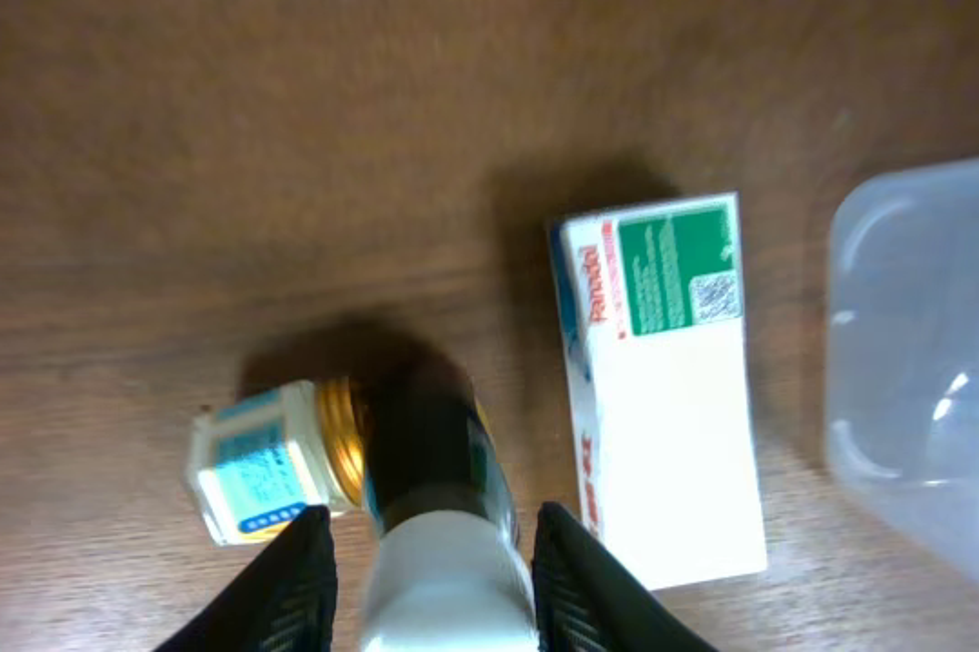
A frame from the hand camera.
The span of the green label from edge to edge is 1.3 inches.
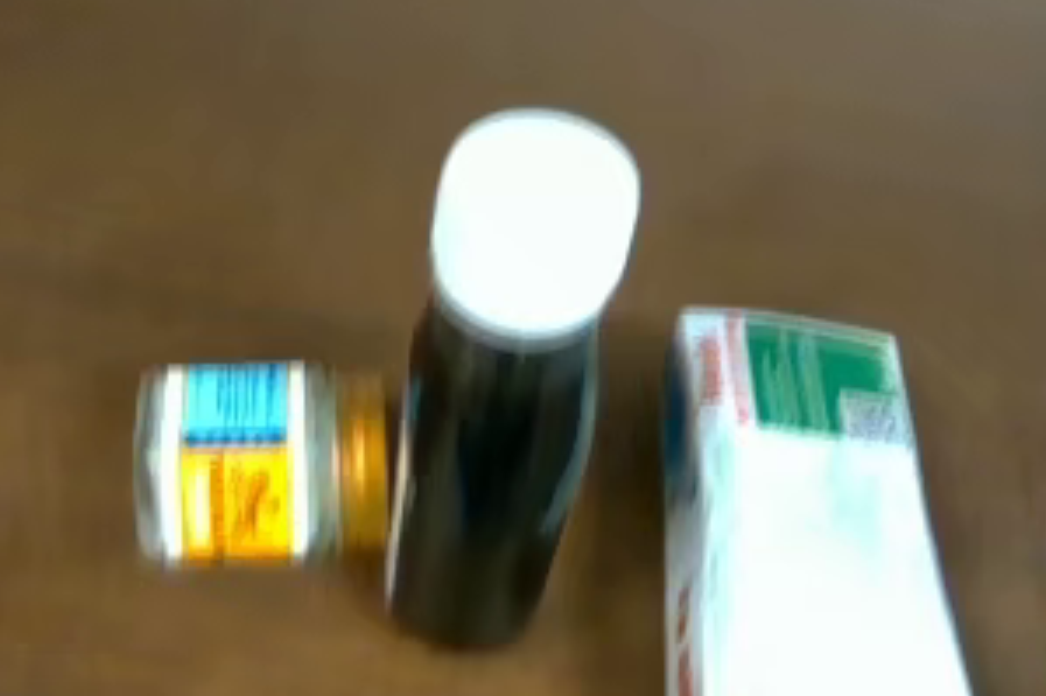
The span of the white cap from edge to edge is 1.2 inches.
